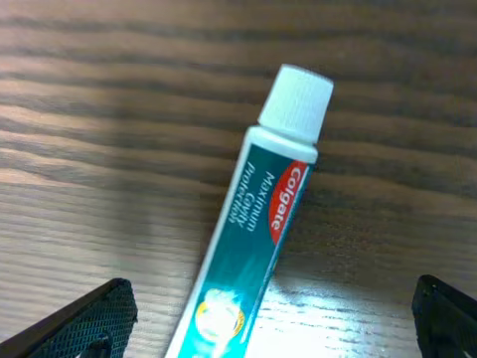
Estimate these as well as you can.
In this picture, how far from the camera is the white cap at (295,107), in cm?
Approx. 8.8 cm.
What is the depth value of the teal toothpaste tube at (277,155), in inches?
Approx. 3.5 in.
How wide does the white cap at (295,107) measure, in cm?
Approx. 1.6 cm.
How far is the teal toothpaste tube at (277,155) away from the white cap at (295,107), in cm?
Approx. 1.4 cm.
